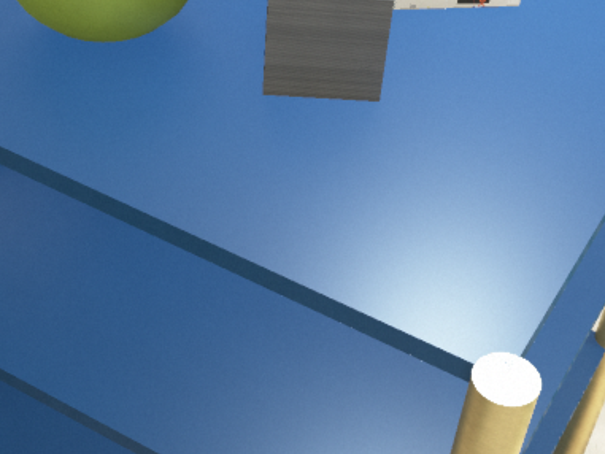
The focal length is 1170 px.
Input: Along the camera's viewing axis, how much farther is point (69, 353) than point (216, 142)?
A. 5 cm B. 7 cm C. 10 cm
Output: C
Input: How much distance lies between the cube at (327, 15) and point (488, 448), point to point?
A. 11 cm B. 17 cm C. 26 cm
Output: B
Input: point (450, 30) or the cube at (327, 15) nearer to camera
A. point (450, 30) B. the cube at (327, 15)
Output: B
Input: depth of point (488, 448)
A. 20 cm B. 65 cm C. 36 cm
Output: C
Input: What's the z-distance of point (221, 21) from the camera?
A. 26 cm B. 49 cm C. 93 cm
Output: B
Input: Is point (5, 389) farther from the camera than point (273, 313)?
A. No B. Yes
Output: B
